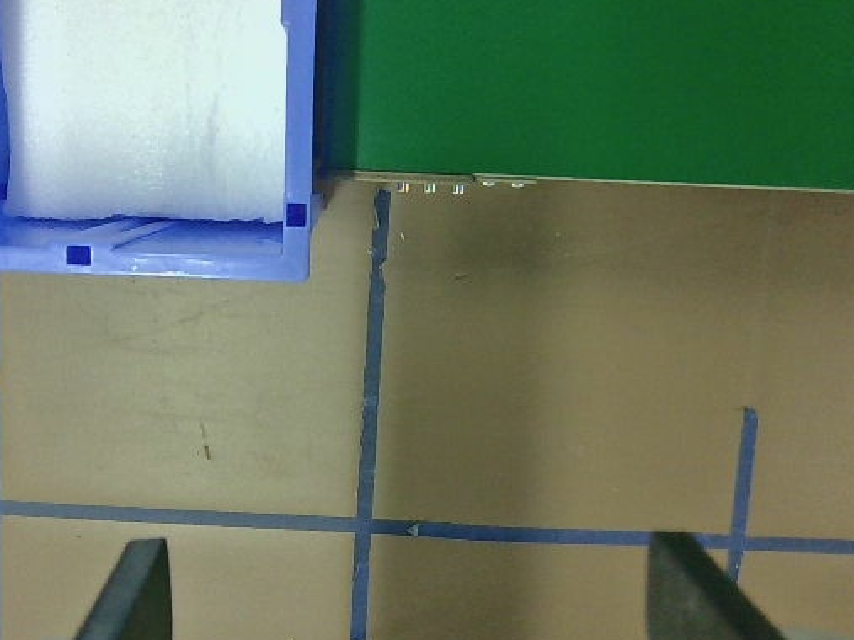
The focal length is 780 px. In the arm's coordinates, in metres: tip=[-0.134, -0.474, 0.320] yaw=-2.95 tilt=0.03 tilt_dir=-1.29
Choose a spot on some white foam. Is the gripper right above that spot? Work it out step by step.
White foam: pixel (144, 42)
Where the gripper would land: (367, 322)
Error right in the image: about -0.122 m
Error up in the image: about 0.165 m
Image right, in the arm's axes = (cos(yaw), sin(yaw)) = (cos(-2.95), sin(-2.95)) = (-0.982, -0.190)
Image up, in the arm's axes = (-sin(yaw), cos(yaw)) = (0.190, -0.982)
Move = error right * image right + error up * image up = -0.122 * (-0.982, -0.190) + 0.165 * (0.190, -0.982) = (0.151, -0.139) m
Target = tip + move = (-0.134, -0.474) + (0.151, -0.139) = (0.017, -0.613) m
Distance to move = sqrt(0.151^2 + (-0.139)^2) = 0.205 m
Lined up (within 0.02 m)? 0.205 >= 0.02, so no
